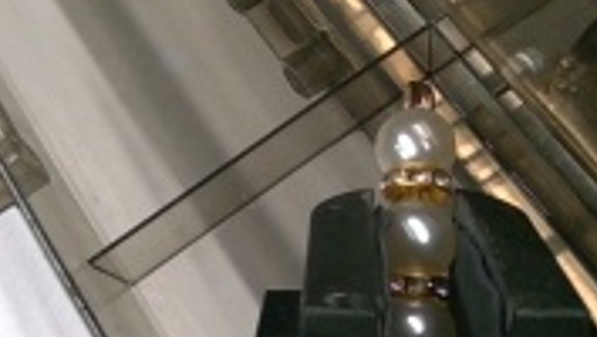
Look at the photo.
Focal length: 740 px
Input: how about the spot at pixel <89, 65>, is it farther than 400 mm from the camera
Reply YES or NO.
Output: NO.
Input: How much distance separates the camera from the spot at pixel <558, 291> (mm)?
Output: 71 mm.
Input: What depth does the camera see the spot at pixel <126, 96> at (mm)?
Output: 179 mm.
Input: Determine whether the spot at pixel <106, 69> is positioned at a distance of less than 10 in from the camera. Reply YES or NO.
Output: YES.
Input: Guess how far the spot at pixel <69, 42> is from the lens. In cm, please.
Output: 18.6 cm.
